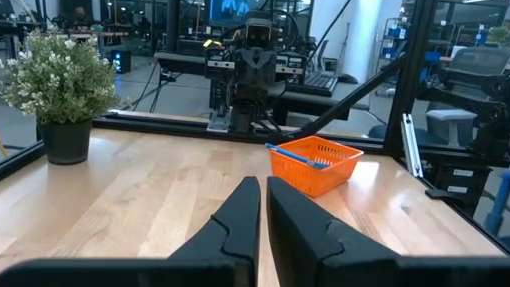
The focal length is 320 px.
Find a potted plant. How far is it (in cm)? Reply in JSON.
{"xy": [58, 85], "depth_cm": 47.4}
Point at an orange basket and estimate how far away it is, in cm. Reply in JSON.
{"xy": [314, 180], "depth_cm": 52.0}
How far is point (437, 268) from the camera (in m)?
0.035
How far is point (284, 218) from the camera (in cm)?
8.1
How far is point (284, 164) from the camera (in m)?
0.552
